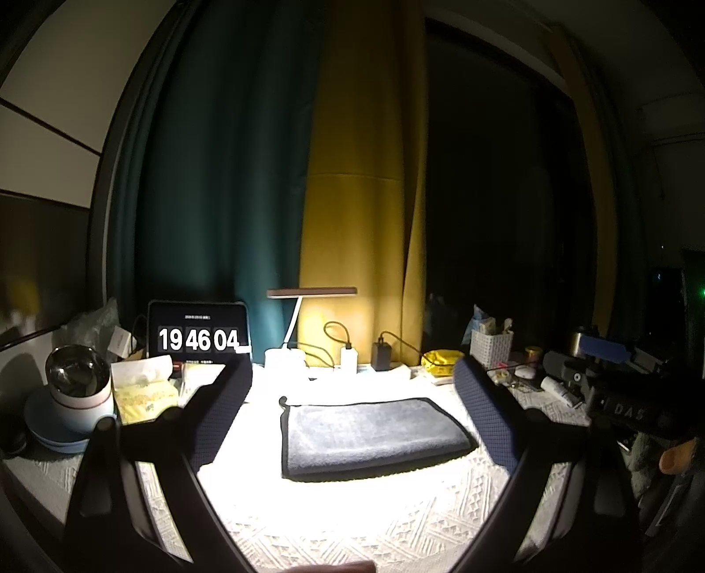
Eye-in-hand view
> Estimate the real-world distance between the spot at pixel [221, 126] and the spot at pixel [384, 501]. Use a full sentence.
The direct distance between the spot at pixel [221, 126] and the spot at pixel [384, 501] works out to 821mm.
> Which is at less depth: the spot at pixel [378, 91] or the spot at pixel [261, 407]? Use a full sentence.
Of the spot at pixel [378, 91] and the spot at pixel [261, 407], the lower depth value goes to the spot at pixel [261, 407].
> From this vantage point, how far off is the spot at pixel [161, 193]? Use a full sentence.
The z-distance from the camera to the spot at pixel [161, 193] is 529mm.
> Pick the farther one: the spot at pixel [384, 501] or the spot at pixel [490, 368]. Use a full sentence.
Between the spot at pixel [384, 501] and the spot at pixel [490, 368], the more distant from the lens is the spot at pixel [490, 368].
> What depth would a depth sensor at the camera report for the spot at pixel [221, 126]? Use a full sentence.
In this image, the depth of the spot at pixel [221, 126] is roughly 546mm.
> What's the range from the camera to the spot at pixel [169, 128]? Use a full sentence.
The distance between the lens and the spot at pixel [169, 128] is 494mm.
